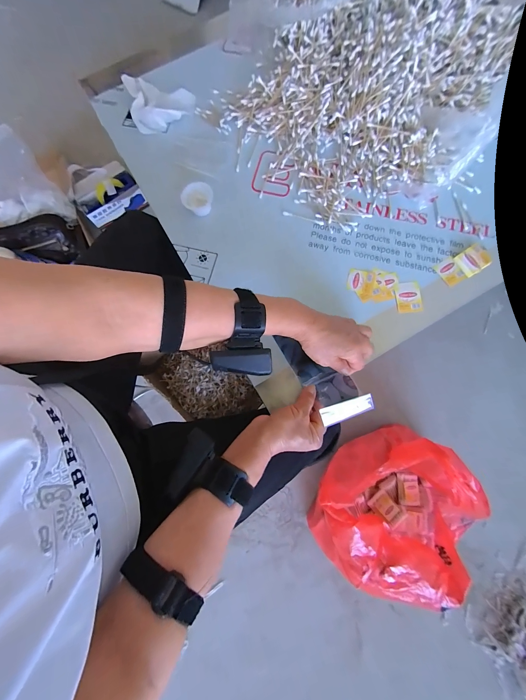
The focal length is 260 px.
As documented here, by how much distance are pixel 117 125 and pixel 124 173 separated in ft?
1.525

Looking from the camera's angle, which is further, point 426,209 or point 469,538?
point 469,538

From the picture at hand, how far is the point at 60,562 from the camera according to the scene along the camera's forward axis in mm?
154

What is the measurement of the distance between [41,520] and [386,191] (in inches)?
23.81

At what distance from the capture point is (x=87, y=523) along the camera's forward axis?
181 mm

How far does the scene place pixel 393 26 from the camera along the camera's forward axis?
0.410 meters

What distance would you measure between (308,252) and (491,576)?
1016mm

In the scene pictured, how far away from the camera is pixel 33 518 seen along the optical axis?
157 millimetres

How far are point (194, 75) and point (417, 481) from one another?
1.081 m

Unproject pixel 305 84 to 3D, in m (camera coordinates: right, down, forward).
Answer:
(0.074, -0.467, 0.463)

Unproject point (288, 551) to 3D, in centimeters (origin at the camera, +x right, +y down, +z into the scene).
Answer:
(7.4, 58.5, 76.3)

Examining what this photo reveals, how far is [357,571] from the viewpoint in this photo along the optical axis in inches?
21.59

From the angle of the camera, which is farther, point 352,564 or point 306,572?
point 306,572

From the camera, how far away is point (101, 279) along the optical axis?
0.723 ft

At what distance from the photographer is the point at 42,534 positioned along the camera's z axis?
0.154 meters

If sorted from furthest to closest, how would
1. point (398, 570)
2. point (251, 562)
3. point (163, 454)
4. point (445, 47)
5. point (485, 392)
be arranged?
1. point (485, 392)
2. point (251, 562)
3. point (398, 570)
4. point (445, 47)
5. point (163, 454)

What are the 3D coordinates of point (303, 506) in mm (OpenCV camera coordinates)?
(119, 463, 779)

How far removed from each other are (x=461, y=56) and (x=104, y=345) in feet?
2.294

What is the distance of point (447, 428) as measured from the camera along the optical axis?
83.3 cm

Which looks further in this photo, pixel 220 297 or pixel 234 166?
pixel 234 166

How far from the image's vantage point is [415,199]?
452mm

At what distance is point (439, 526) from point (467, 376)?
0.475 m

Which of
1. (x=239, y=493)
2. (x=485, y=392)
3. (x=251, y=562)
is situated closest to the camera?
(x=239, y=493)
